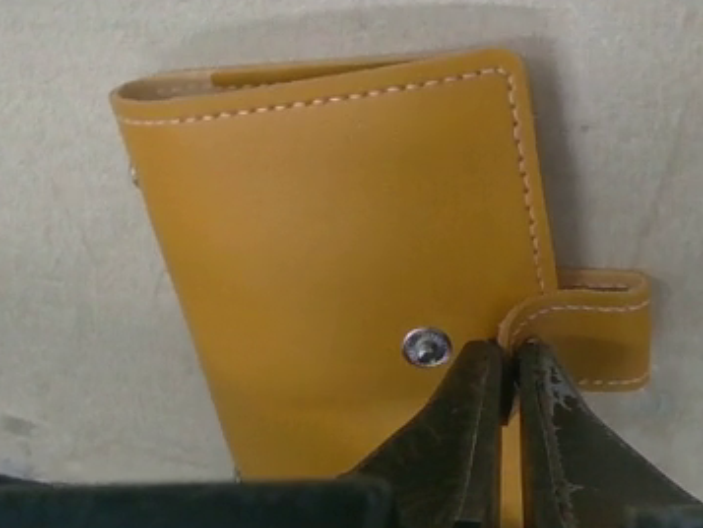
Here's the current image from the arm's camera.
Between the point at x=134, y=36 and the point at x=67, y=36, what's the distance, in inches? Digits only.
0.6

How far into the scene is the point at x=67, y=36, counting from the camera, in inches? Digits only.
6.8

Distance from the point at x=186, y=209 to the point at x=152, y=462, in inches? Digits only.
3.5

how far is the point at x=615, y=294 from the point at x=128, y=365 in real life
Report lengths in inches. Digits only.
4.6

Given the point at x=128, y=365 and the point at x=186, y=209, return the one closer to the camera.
point at x=186, y=209

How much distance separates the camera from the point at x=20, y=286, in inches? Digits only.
8.3

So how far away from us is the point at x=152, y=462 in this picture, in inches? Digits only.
8.9

